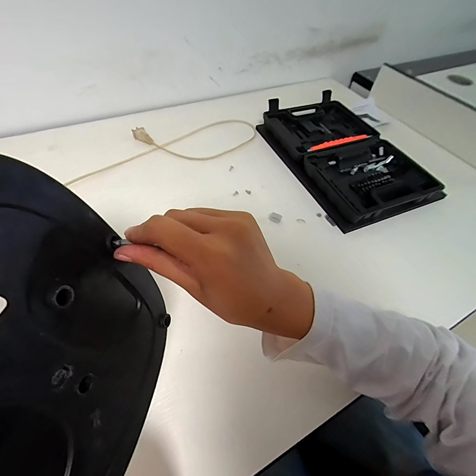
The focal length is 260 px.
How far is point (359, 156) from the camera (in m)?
0.54
